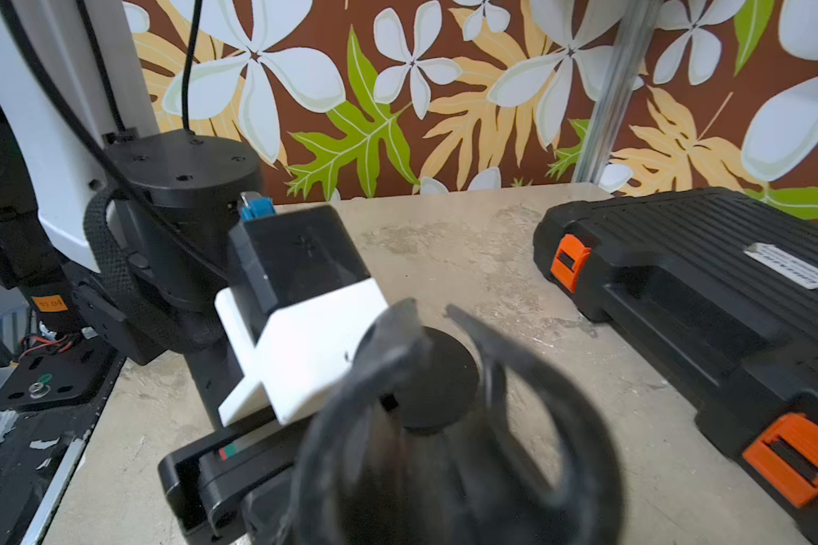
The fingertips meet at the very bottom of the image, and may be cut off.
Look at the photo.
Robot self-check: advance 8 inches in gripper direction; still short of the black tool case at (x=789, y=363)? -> no
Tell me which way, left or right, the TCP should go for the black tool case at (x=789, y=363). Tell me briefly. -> From what I can see, right.
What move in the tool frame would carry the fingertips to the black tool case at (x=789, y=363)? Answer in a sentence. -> It's 10.3 inches right, 1.9 inches down and 5.6 inches forward in the gripper's frame.
